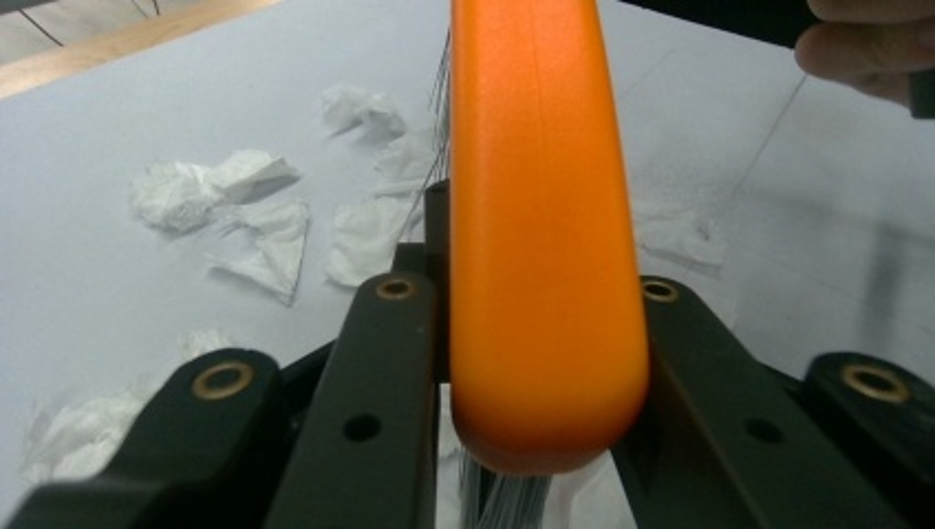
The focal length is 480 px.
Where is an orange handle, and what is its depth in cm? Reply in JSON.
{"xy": [550, 362], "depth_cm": 6.7}
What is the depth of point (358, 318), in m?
0.078
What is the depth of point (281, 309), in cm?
20.2
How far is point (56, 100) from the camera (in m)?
0.298
